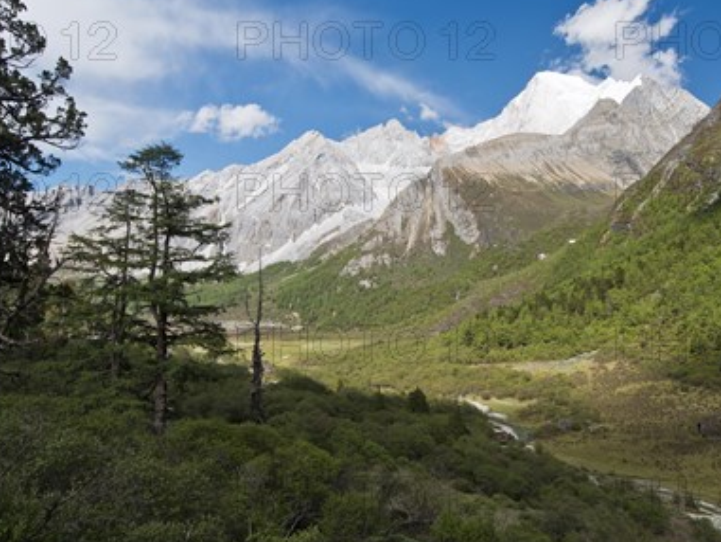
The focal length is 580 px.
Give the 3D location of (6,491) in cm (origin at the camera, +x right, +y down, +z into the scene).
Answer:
(-452, 284, 822)

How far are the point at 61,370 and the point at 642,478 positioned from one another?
42945 millimetres

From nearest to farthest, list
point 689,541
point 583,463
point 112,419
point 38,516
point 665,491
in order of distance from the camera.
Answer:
point 38,516, point 112,419, point 689,541, point 665,491, point 583,463

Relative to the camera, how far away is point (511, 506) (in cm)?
2743

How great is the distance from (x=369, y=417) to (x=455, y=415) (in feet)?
32.4

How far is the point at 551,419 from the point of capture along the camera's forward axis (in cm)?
6670

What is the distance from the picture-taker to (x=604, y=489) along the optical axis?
117ft

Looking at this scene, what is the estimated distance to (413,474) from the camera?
23.8 meters

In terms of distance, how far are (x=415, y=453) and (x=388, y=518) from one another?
610 inches

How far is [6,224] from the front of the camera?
13947 mm

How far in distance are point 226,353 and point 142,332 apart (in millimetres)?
3289

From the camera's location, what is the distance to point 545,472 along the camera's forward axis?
36.6 m

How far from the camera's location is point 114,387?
22146mm

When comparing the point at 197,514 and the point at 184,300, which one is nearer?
the point at 197,514

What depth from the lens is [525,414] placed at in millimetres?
70888

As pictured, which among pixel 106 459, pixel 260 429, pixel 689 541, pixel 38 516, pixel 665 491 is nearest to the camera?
pixel 38 516

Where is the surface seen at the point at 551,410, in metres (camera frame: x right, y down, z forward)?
(23.21, 16.77, 68.92)

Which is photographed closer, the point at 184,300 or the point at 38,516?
the point at 38,516

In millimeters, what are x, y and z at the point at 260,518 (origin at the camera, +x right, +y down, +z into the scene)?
(-1998, 5070, 12529)

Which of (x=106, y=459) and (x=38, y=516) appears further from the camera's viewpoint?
(x=106, y=459)

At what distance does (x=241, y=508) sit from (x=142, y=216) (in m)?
13.9

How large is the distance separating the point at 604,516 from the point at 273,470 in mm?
17742

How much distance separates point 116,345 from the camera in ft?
76.4
